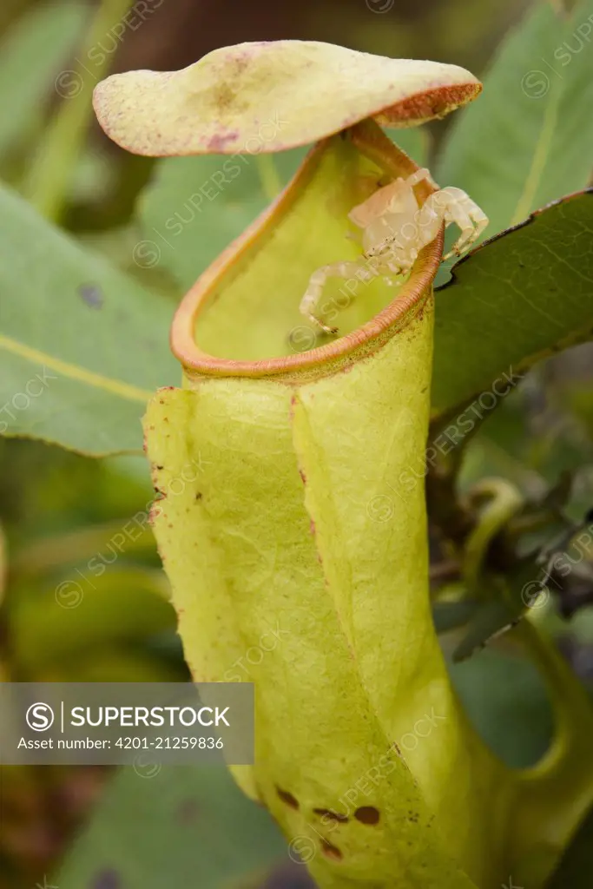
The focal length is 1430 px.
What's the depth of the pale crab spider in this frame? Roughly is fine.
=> That's 5 in.
